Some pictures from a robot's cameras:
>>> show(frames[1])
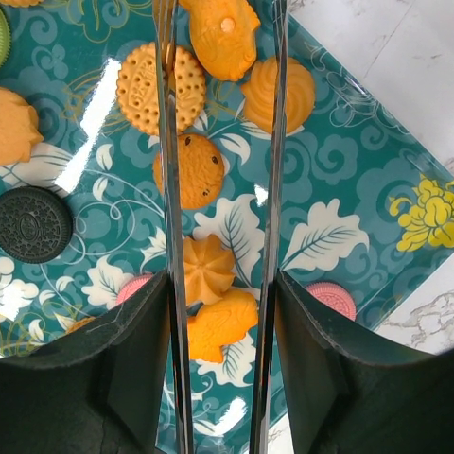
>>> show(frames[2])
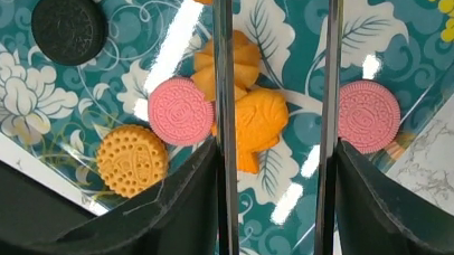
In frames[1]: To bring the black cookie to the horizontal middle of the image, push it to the right.
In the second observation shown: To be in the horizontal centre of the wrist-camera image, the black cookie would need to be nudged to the right.
